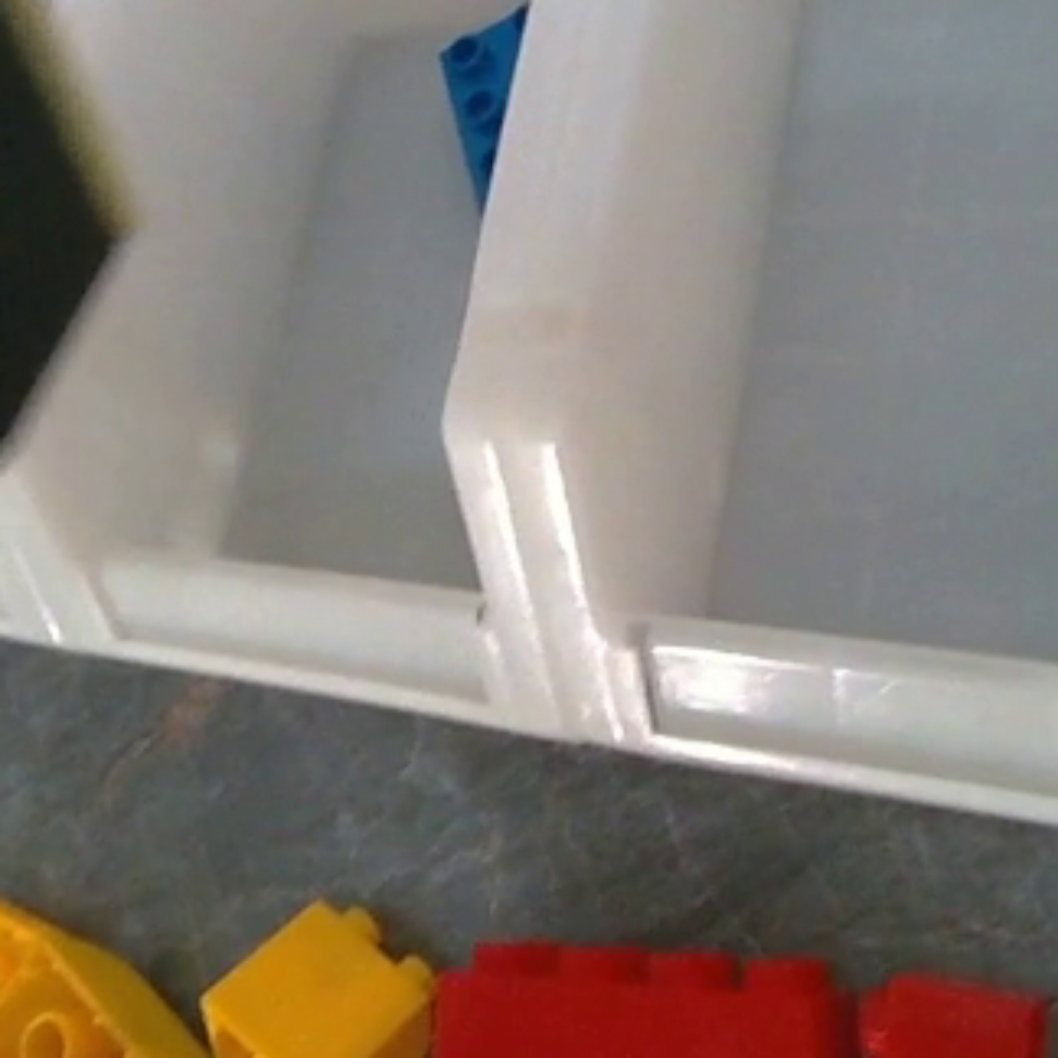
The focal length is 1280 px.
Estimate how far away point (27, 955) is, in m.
0.277
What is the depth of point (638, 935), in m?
0.233
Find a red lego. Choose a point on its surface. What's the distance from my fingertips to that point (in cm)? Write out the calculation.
Where the fingertips would meet: at (514, 906), depth ≈ 9.3 cm
Red lego: at (602, 1033), depth ≈ 20.1 cm
Ahead = object depth - fingertip depth = 20.1 - 9.3 = 10.8 cm
Right of the fingertips ≈ 1.4 cm
Down from the fingertips ≈ 6.1 cm
Total distance = sqrt(ahead^2 + right^2 + down^2) = sqrt(10.8^2 + 1.4^2 + 6.1^2) = 12.5 cm
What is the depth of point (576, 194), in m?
0.197
